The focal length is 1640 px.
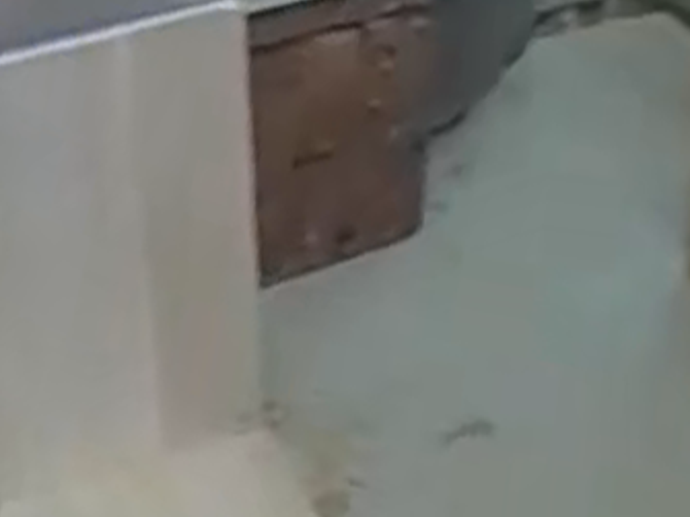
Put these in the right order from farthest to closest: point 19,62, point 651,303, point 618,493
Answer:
point 651,303 > point 618,493 > point 19,62

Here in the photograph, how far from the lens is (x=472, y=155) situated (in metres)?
0.650

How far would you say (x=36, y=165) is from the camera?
431 mm

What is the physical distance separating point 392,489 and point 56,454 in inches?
4.21

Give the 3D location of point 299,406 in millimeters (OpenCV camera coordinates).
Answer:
(-15, 48, 536)

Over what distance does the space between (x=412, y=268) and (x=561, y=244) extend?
0.055 m

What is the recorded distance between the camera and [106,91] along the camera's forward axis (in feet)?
1.374

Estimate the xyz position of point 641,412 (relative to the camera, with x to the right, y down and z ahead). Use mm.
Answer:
(99, 51, 569)

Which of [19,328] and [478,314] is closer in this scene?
[19,328]

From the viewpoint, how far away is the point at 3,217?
1.453 ft

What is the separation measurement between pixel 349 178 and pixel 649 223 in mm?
108

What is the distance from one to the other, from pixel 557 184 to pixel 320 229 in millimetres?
91

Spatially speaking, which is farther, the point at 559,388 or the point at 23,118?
the point at 559,388

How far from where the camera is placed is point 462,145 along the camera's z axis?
2.143 feet

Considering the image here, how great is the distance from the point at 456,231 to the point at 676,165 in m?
0.088

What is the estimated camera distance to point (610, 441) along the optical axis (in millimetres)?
557

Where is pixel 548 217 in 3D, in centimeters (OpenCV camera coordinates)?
(7.5, -1.6, 61.9)

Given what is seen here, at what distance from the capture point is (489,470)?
0.536m

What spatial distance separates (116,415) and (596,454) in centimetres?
16.7

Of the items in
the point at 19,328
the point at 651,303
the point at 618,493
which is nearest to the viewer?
the point at 19,328

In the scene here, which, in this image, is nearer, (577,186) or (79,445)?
(79,445)

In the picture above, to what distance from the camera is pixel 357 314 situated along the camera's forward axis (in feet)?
2.019

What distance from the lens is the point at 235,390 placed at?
524mm
